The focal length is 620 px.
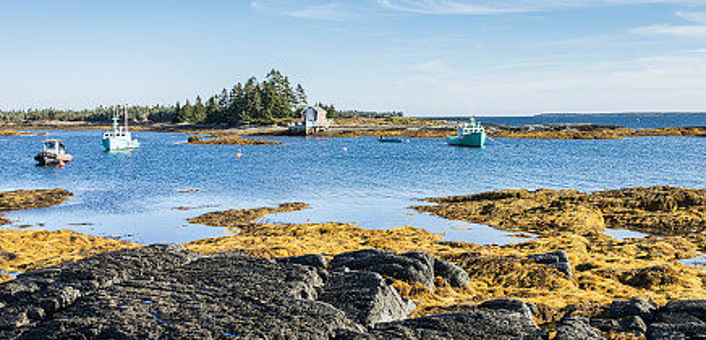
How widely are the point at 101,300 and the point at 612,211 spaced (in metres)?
29.4

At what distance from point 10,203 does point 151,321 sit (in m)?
33.6

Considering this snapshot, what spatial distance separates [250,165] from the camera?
256ft

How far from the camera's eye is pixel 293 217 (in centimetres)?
3740

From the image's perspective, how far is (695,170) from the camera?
65529mm

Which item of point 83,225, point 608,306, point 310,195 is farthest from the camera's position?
point 310,195

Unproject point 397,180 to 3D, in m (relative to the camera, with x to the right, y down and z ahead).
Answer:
(4.41, 1.05, 58.82)

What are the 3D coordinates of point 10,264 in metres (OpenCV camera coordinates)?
(-12.10, 3.51, 24.85)

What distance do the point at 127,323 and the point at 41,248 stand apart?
15.9m

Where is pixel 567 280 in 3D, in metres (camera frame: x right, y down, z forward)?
(7.34, 3.81, 20.10)

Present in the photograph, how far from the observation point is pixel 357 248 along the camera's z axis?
88.4 ft

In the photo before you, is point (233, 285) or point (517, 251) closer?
point (233, 285)

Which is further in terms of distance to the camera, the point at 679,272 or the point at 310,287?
the point at 679,272

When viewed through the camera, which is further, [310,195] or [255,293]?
[310,195]

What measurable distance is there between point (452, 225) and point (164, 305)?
2079cm

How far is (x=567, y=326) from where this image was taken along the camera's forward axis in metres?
13.7

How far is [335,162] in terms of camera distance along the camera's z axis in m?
81.4

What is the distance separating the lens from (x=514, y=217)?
34527 millimetres

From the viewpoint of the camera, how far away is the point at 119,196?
49.1 m

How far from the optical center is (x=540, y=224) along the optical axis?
3217 centimetres

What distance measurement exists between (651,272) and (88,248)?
2274 centimetres

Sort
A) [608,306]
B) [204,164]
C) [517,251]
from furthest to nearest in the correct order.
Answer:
1. [204,164]
2. [517,251]
3. [608,306]

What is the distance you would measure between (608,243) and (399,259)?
12094 mm
